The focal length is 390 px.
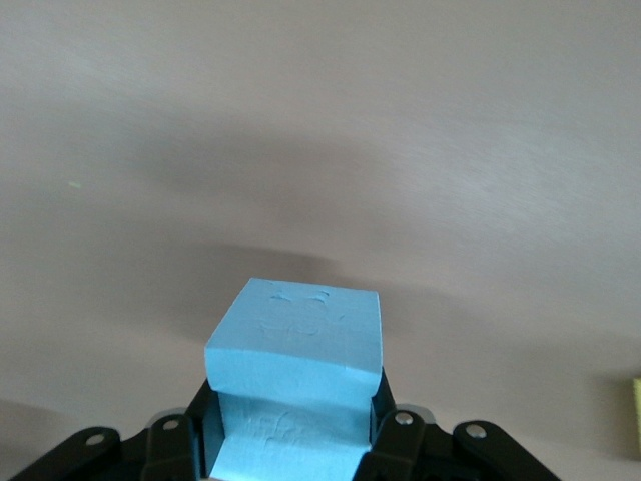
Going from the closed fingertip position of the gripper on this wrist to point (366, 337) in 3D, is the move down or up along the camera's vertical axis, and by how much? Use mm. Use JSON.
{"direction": "up", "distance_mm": 25}

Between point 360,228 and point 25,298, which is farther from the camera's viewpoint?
point 25,298

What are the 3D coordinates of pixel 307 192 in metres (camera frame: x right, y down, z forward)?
(-0.009, -0.029, 0.230)

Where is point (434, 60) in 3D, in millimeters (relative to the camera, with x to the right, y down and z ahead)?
(61, -99, 210)

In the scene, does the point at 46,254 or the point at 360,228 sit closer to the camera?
the point at 360,228

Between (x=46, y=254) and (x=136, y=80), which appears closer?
(x=136, y=80)

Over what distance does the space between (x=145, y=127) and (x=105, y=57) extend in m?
0.045

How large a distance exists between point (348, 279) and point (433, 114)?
0.107 m

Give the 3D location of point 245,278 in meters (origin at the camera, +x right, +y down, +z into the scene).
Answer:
(-0.048, 0.023, 0.243)

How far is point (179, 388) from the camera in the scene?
0.263 metres

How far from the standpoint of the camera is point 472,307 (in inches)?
9.27

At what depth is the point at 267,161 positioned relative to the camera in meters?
0.228

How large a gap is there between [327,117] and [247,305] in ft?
0.400

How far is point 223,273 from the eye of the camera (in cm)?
24.4

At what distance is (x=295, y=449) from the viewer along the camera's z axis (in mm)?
132

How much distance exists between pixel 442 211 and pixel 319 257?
77 mm

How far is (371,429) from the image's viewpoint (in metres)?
0.130

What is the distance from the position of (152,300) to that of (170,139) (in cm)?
10.3

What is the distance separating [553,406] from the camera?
24.4 cm

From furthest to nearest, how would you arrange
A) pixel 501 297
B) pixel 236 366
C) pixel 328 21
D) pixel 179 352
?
1. pixel 179 352
2. pixel 501 297
3. pixel 328 21
4. pixel 236 366

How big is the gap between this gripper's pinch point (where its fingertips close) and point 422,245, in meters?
0.113

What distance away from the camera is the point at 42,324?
26.2 cm

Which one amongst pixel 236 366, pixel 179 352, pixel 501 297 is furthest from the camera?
pixel 179 352

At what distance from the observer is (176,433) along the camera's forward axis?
109 mm

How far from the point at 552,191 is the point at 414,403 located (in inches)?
6.09

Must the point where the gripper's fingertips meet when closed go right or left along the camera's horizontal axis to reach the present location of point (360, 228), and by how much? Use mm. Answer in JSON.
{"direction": "right", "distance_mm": 33}

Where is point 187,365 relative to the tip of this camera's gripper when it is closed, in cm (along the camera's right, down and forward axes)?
(-8.0, 2.3, 9.5)
